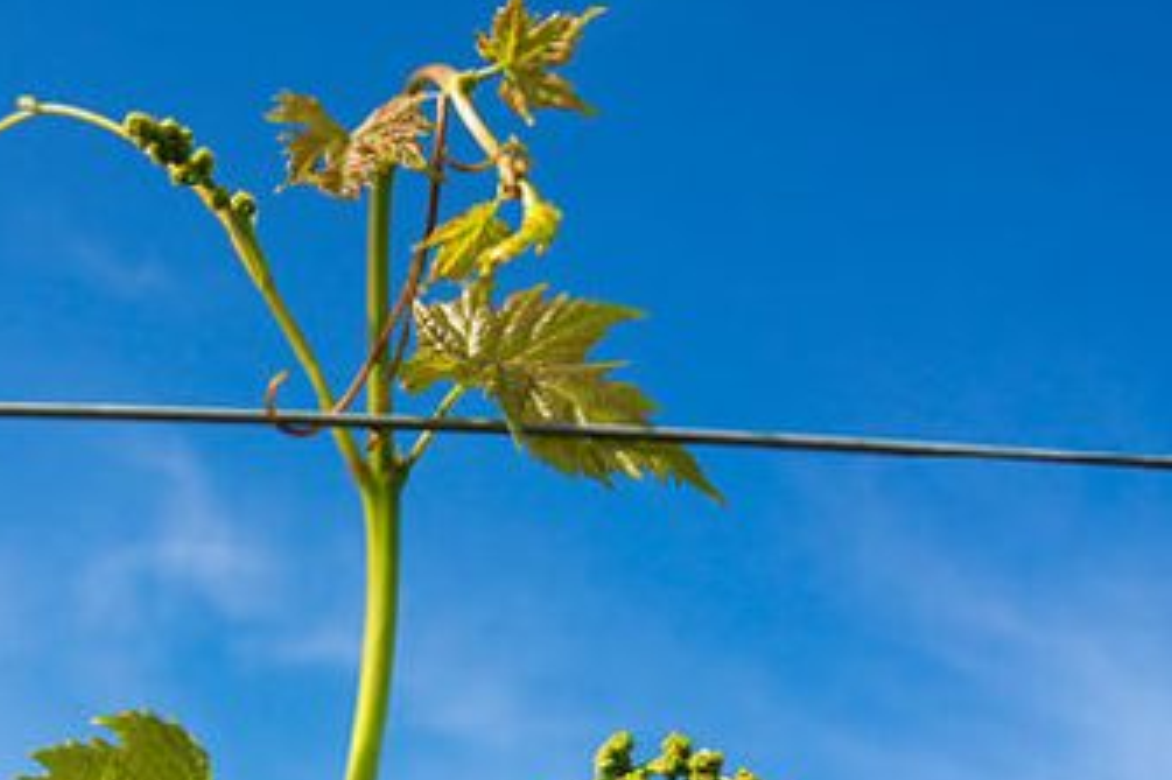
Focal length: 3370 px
From where the picture was taken, the grape leaf at <547, 379> is about 56.4 cm away.
Relative to the camera, the vertical green stem at <369, 676> sits at a depth of 53.6 cm.
The spot at <572, 435> lies at roughly 56.5 cm from the camera.
The direct distance between the vertical green stem at <369, 676> and the spot at <418, 337> works out to 6.0 cm.
The estimated depth of the spot at <418, 337> from the camera is 55.6 cm.
